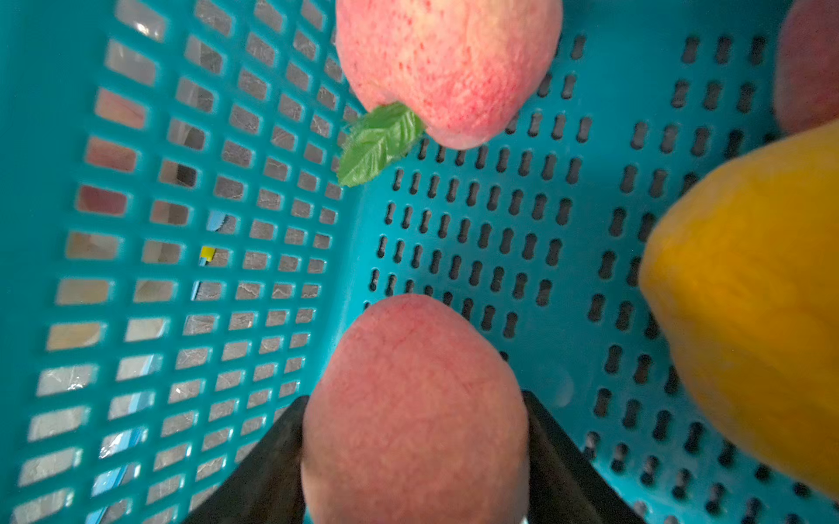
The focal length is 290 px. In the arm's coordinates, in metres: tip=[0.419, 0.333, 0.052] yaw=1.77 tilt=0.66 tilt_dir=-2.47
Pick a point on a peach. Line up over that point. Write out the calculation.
Peach: at (411, 363)
Spot straight below the gripper: (415, 421)
Gap right in the image ≈ 0.007 m
Gap up in the image ≈ 0.022 m
Image right, in the arm's axes = (cos(yaw), sin(yaw)) = (cos(1.77), sin(1.77)) = (-0.198, 0.980)
Image up, in the arm's axes = (-sin(yaw), cos(yaw)) = (-0.980, -0.198)
Move = gap right × image right + gap up × image up = 0.007 × (-0.198, 0.980) + 0.022 × (-0.980, -0.198) = (-0.023, 0.003) m
Target = tip + move = (0.419, 0.333) + (-0.023, 0.003) = (0.396, 0.336) m
Length of the move = √((-0.023)² + 0.003²) = 0.023 m
Lined up to begin with (within 0.02 m)? 0.023 ≥ 0.02, so no
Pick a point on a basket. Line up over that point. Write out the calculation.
Basket: at (453, 228)
Spot straight below the gripper: (415, 421)
Gap right in the image ≈ 0.007 m
Gap up in the image ≈ 0.065 m
Image right, in the arm's axes = (cos(yaw), sin(yaw)) = (cos(1.77), sin(1.77)) = (-0.198, 0.980)
Image up, in the arm's axes = (-sin(yaw), cos(yaw)) = (-0.980, -0.198)
Move = gap right × image right + gap up × image up = 0.007 × (-0.198, 0.980) + 0.065 × (-0.980, -0.198) = (-0.065, -0.006) m
Target = tip + move = (0.419, 0.333) + (-0.065, -0.006) = (0.354, 0.327) m
Length of the move = √((-0.065)² + (-0.006)²) = 0.065 m
Lined up to begin with (within 0.02 m)? 0.065 ≥ 0.02, so no
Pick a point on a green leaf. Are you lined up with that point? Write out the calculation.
Green leaf: at (381, 140)
Spot straight below the gripper: (415, 421)
Gap right in the image ≈ -0.016 m
Gap up in the image ≈ 0.094 m
Image right, in the arm's axes = (cos(yaw), sin(yaw)) = (cos(1.77), sin(1.77)) = (-0.198, 0.980)
Image up, in the arm's axes = (-sin(yaw), cos(yaw)) = (-0.980, -0.198)
Move = gap right × image right + gap up × image up = -0.016 × (-0.198, 0.980) + 0.094 × (-0.980, -0.198) = (-0.089, -0.034) m
Target = tip + move = (0.419, 0.333) + (-0.089, -0.034) = (0.330, 0.299) m
Length of the move = √((-0.089)² + (-0.034)²) = 0.095 m
Lined up (within 0.02 m)? 0.095 ≥ 0.02, so no
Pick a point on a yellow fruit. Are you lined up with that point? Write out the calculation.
Yellow fruit: at (748, 295)
Spot straight below the gripper: (415, 421)
Gap right in the image ≈ 0.075 m
Gap up in the image ≈ 0.039 m
Image right, in the arm's axes = (cos(yaw), sin(yaw)) = (cos(1.77), sin(1.77)) = (-0.198, 0.980)
Image up, in the arm's axes = (-sin(yaw), cos(yaw)) = (-0.980, -0.198)
Move = gap right × image right + gap up × image up = 0.075 × (-0.198, 0.980) + 0.039 × (-0.980, -0.198) = (-0.053, 0.066) m
Target = tip + move = (0.419, 0.333) + (-0.053, 0.066) = (0.366, 0.399) m
Length of the move = √((-0.053)² + 0.066²) = 0.085 m
Lined up (within 0.02 m)? 0.085 ≥ 0.02, so no
